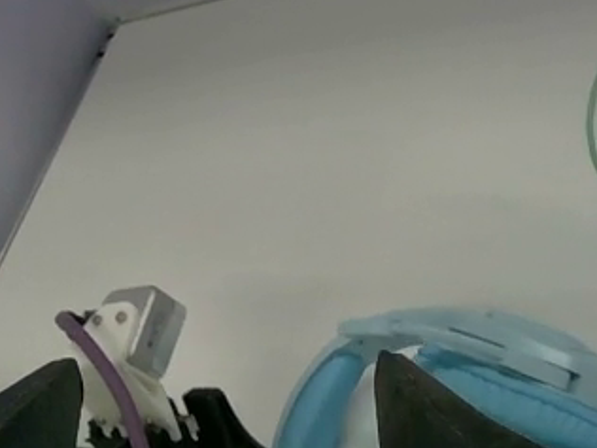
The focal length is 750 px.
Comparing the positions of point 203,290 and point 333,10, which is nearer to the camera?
point 203,290

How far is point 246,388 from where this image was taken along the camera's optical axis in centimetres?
53.5

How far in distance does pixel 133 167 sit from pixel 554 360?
0.514 m

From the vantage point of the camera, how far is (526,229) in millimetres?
486

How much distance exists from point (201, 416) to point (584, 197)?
0.276 metres

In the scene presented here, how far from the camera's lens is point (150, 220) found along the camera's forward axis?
0.699 m

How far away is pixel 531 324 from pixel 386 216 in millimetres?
184

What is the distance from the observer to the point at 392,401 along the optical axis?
0.130m

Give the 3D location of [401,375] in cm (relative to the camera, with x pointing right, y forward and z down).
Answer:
(1.8, 12.8, 2.6)

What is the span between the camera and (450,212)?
0.524 m

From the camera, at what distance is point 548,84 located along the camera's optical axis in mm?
538

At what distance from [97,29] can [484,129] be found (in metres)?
0.615

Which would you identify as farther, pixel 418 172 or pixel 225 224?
pixel 225 224

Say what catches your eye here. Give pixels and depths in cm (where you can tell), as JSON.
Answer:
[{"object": "headphones", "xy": [495, 363], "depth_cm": 35.8}, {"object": "cable", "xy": [590, 121]}]

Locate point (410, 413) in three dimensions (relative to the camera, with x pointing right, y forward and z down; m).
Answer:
(0.017, 0.116, 0.030)

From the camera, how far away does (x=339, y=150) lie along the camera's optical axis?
614 mm

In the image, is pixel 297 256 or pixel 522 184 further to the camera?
pixel 297 256

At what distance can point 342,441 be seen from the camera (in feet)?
1.553
